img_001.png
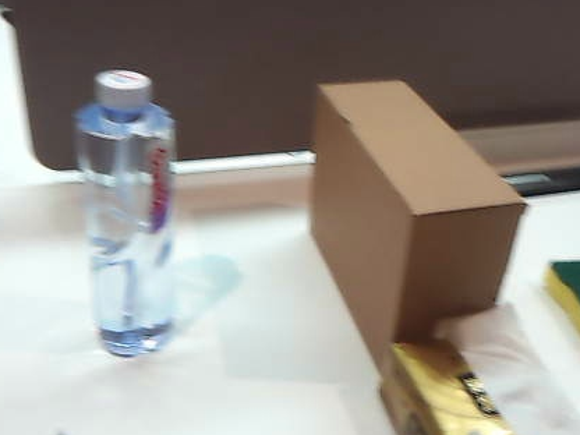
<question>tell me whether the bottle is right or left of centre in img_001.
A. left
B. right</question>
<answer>A</answer>
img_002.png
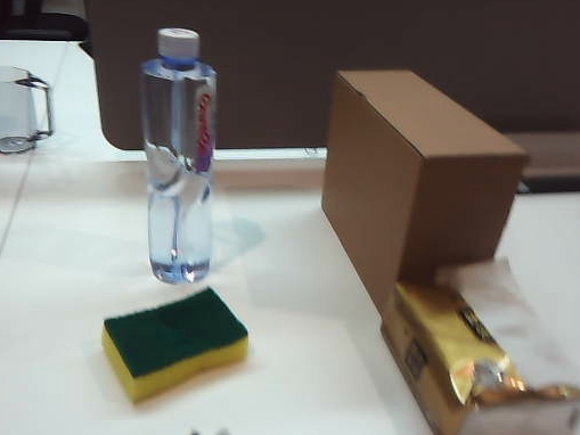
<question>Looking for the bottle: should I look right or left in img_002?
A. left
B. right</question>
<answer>A</answer>
